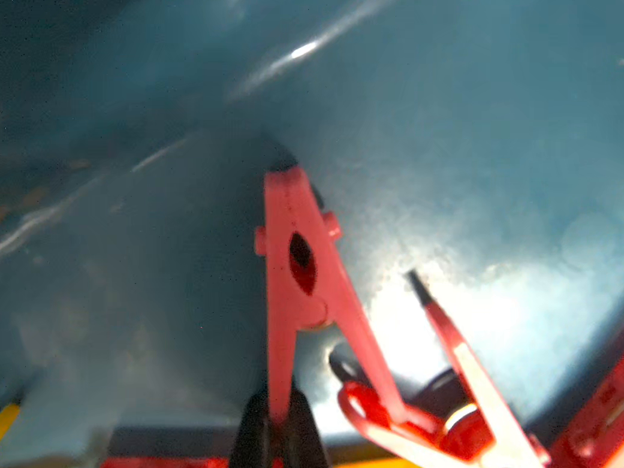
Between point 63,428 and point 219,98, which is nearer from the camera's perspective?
point 219,98

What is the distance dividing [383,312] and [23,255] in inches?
3.18

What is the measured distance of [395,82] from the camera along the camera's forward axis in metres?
0.079

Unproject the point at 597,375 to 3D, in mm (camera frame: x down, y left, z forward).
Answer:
(30, -66, 107)

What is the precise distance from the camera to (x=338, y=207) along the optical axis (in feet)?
0.286

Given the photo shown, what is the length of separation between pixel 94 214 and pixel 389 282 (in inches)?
2.59

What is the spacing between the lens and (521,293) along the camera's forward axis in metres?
0.098

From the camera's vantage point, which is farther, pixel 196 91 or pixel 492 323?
pixel 492 323

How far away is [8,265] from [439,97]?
3.84 inches

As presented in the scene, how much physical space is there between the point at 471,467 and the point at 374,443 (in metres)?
0.021

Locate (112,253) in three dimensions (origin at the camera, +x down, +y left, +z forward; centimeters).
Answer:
(0.4, 4.4, 8.5)

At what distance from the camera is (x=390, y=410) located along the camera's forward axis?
0.313ft

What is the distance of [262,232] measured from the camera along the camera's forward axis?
0.258 ft

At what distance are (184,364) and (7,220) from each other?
5.0 cm

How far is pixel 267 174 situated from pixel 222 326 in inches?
1.39

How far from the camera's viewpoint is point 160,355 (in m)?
0.095

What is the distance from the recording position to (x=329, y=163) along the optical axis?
84 millimetres

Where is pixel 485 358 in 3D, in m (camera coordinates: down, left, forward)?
(0.026, -0.040, 0.103)

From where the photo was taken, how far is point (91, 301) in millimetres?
89

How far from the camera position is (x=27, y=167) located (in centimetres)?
8.0
